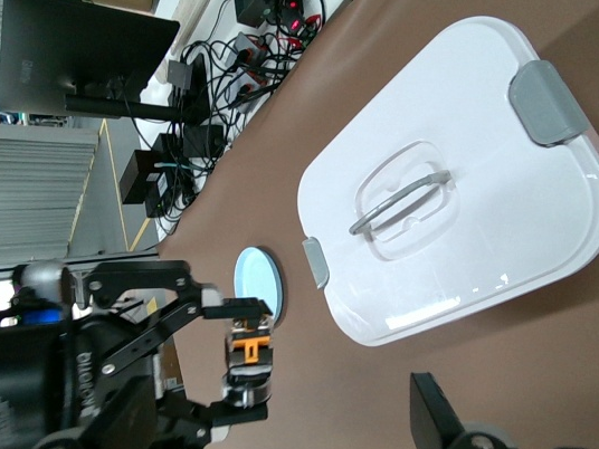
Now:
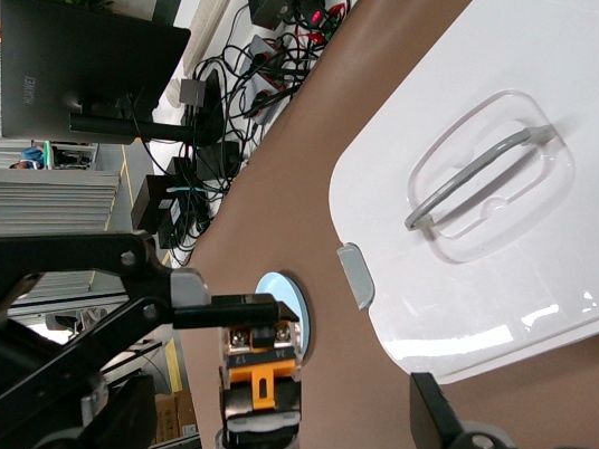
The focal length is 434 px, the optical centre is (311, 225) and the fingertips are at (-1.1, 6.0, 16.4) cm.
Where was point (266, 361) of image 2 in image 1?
[254, 337]
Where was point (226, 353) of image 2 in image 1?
[231, 332]
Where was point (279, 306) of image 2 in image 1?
[262, 306]
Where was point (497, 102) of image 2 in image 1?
[417, 146]
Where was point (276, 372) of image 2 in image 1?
[259, 343]
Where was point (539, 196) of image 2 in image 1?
[439, 219]
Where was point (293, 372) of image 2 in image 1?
[268, 343]
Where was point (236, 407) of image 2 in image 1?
[235, 361]
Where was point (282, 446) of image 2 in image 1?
[261, 383]
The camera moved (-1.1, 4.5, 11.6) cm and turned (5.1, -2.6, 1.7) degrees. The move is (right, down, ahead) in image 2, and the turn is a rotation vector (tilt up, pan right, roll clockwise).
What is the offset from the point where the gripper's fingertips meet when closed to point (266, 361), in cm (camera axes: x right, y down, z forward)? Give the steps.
Match in image 1: (254, 337)
Lens distortion: small, but there's too little parallax to triangulate reliably
Depth by eye ≈ 19.6 cm
Right of the camera = (x - centre x) × depth / focal length = (266 - 311) × 19.6 / 434 = -2.0 cm
Down from the camera = (y - centre y) × depth / focal length = (361 - 225) × 19.6 / 434 = 6.1 cm
Offset = (right, down, depth) - fingertips = (-2.0, 6.1, 19.6) - (-1.1, 6.0, 16.4) = (-0.9, 0.1, 3.2) cm
If I closed now, would that point be between the fingertips? no
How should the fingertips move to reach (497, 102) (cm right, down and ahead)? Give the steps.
Match in image 1: (417, 146)
Lens distortion: small
With the camera's turn undone = (417, 146) rotated by (-5.1, 2.6, -1.7) degrees = (435, 181)
Disparity in y = 181 - 102 = 79 px
Pixels from centre = 181 - 225 = -44 px
Depth = (focal length × move down - pixels from centre × move ahead) / disparity = (434 × 4.5 - (-44) × 11.6) / 79 = (1953 - (-510.4)) / 79 = 2463.4 / 79 = 31.2 cm
Right of the camera ≈ 13.5 cm
Down from the camera ≈ -8.9 cm
Offset = (right, down, depth) - fingertips = (13.5, -8.9, 31.2) - (-1.1, 6.0, 16.4) = (14.6, -14.9, 14.8) cm
If I closed now, would that point be between the fingertips? no
